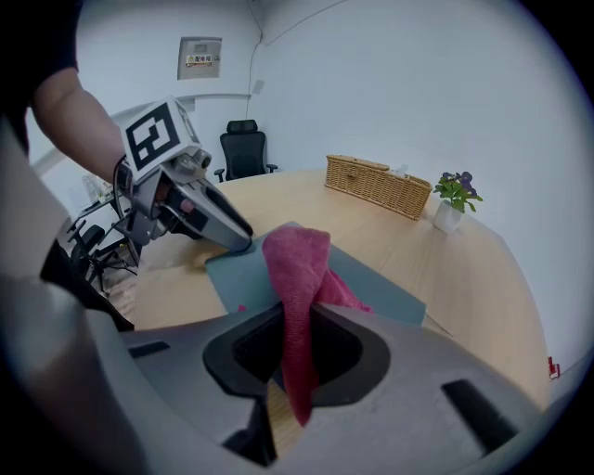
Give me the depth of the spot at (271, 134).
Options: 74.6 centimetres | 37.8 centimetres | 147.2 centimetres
147.2 centimetres
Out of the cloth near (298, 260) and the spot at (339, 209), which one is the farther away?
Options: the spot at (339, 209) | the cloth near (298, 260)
the spot at (339, 209)
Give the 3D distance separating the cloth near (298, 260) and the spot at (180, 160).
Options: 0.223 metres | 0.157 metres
0.157 metres
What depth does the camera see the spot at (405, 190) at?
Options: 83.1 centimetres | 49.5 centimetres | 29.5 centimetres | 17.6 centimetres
29.5 centimetres
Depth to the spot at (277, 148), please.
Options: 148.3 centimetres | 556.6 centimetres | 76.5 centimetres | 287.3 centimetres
148.3 centimetres
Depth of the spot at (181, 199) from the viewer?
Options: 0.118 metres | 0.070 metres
0.118 metres
